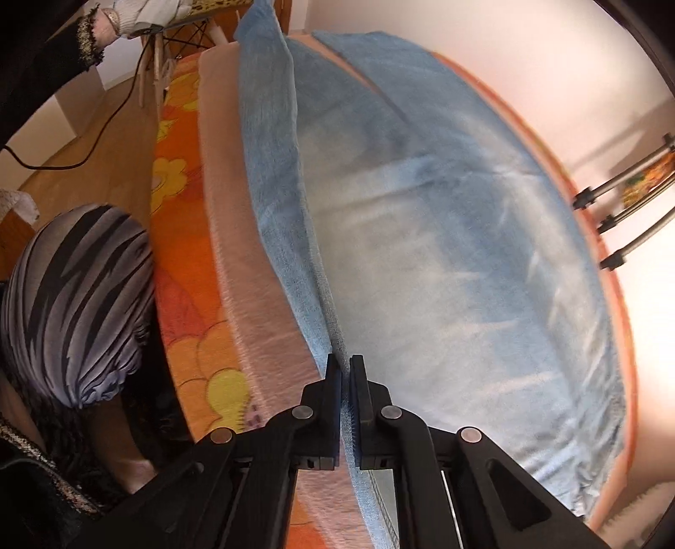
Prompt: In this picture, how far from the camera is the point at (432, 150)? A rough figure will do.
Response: 23 centimeters

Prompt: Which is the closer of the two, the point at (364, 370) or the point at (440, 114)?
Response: The point at (364, 370)

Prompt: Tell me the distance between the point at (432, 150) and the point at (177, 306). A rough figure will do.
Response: 27 centimeters

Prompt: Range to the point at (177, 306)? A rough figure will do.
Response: 15 centimeters

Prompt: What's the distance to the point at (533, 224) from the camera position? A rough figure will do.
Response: 23 centimeters

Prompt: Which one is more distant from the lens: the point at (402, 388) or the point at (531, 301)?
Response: The point at (531, 301)

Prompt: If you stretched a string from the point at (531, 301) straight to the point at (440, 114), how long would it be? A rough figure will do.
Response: 23 centimeters

